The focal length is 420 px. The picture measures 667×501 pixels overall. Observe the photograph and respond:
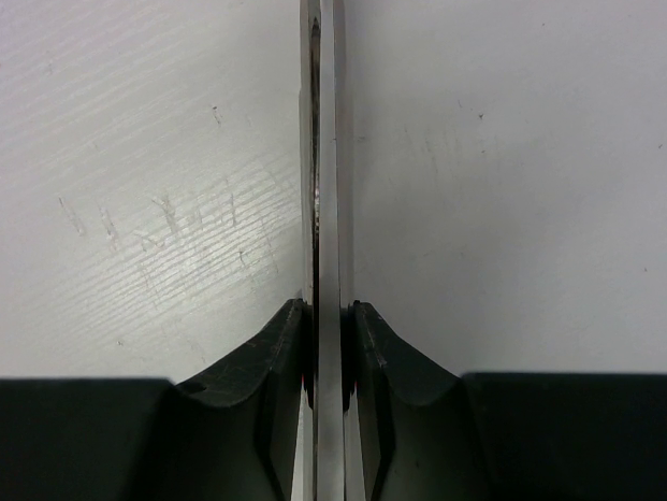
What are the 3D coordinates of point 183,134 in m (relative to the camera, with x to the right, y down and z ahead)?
(-0.051, -0.039, 0.143)

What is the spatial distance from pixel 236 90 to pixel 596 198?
5.12 inches

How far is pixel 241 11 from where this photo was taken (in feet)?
0.454

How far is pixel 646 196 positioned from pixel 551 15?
0.070 m

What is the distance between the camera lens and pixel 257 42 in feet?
0.458

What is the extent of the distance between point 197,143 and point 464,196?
94 millimetres

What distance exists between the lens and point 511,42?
14.1 centimetres

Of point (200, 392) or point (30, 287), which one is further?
point (30, 287)

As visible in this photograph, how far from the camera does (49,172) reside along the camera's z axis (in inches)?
5.65

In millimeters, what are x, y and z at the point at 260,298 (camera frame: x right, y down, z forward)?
(-26, 17, 150)

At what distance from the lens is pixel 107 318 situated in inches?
5.92

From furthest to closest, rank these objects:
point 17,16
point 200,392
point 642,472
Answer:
point 17,16 → point 200,392 → point 642,472

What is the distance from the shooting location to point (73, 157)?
143 millimetres

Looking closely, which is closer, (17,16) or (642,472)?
(642,472)

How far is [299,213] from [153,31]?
0.077m

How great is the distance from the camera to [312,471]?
0.506 ft

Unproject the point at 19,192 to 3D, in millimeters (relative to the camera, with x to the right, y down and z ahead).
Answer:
(-109, -20, 144)

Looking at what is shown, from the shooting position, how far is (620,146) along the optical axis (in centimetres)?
14.6

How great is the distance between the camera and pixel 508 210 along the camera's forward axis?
148 millimetres

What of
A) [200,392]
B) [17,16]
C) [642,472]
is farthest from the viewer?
[17,16]

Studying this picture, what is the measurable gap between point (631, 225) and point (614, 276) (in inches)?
0.75
